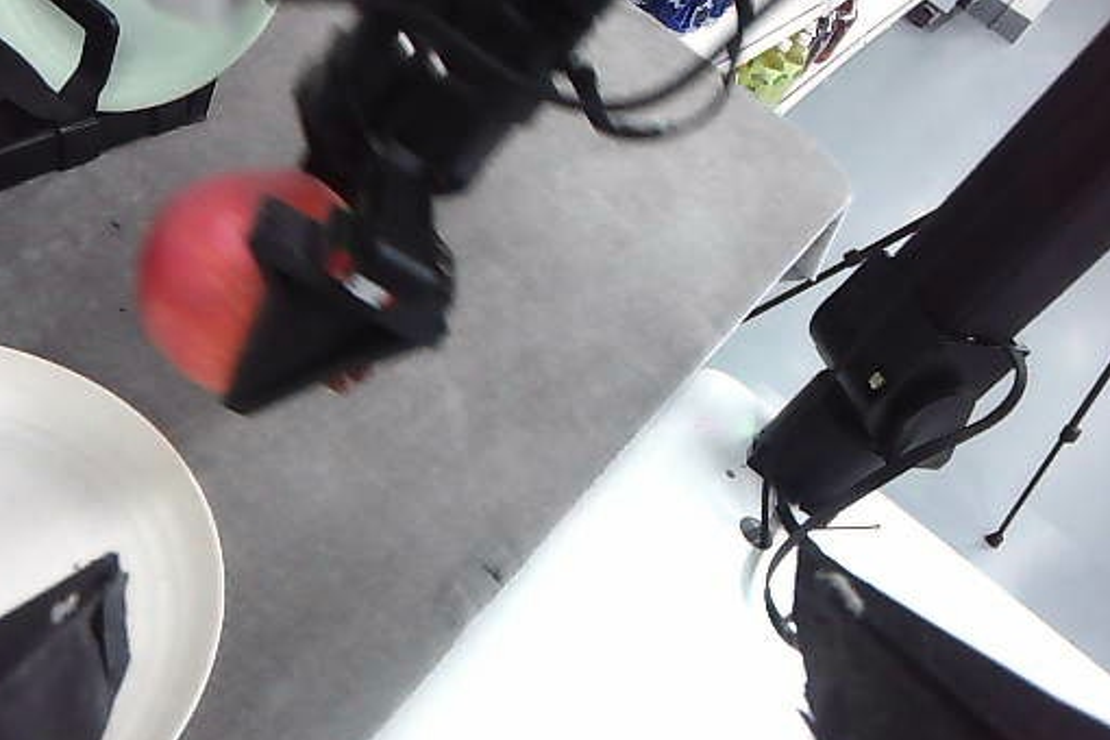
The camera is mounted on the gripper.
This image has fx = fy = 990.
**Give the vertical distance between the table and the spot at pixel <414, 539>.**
0.0 cm

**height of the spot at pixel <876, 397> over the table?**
10.7 cm

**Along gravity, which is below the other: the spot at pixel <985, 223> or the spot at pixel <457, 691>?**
the spot at pixel <457, 691>

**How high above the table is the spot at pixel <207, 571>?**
2.3 cm

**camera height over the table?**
35.8 cm

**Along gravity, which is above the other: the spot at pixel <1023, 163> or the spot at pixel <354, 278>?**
the spot at pixel <1023, 163>

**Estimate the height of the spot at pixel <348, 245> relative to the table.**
16.8 cm

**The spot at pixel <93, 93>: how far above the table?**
3.9 cm

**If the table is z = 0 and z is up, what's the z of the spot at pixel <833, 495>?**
3.1 cm

